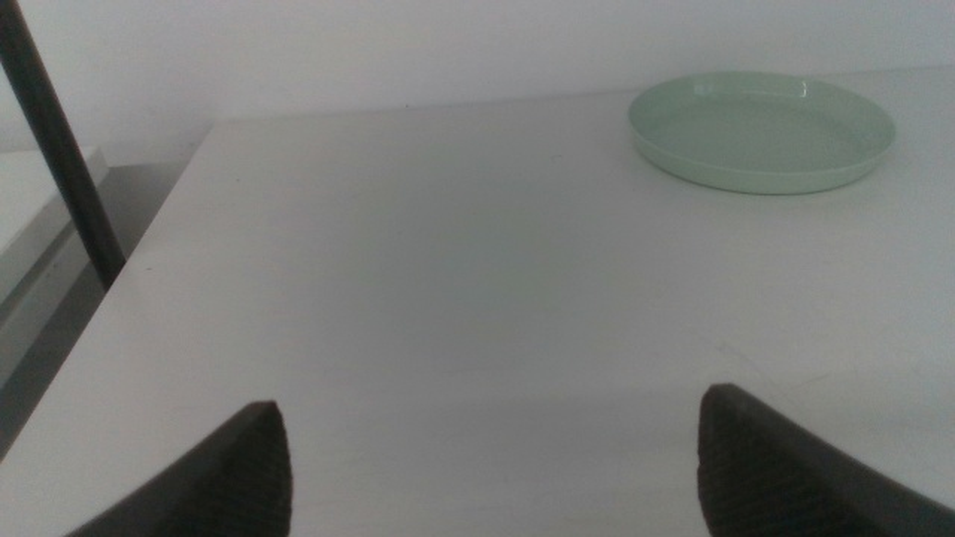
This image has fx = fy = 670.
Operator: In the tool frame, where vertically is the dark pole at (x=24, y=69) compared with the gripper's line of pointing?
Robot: up by 4.3 cm
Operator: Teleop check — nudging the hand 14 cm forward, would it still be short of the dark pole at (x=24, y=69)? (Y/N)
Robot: Y
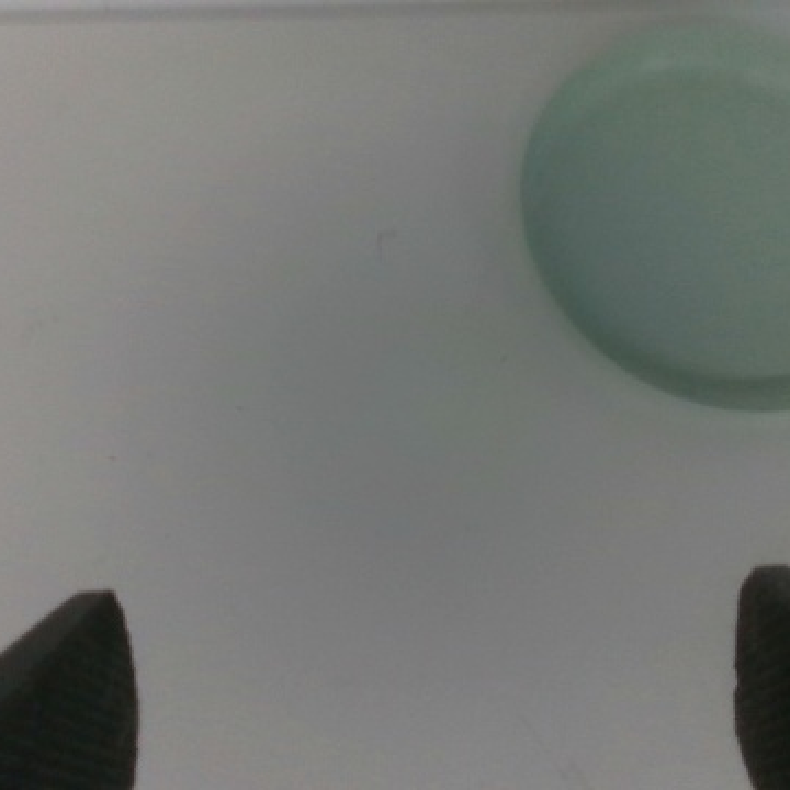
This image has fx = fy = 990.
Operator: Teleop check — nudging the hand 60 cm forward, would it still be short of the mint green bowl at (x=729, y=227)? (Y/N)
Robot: N
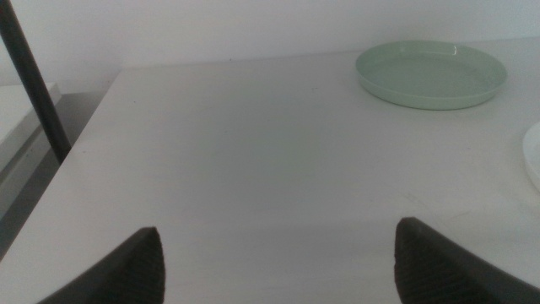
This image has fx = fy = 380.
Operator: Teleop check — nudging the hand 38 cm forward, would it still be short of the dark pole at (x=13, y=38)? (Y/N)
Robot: N
